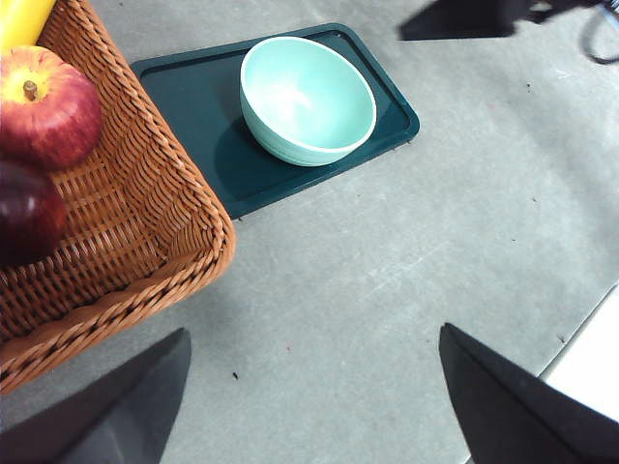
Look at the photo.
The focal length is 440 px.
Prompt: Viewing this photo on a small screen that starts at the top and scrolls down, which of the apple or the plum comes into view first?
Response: The apple.

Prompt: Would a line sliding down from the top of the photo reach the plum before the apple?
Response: No.

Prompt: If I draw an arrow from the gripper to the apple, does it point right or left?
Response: Left.

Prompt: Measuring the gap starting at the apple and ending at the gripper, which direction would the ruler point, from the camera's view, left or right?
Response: Right.

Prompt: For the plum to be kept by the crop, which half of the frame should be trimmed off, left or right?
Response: Right.

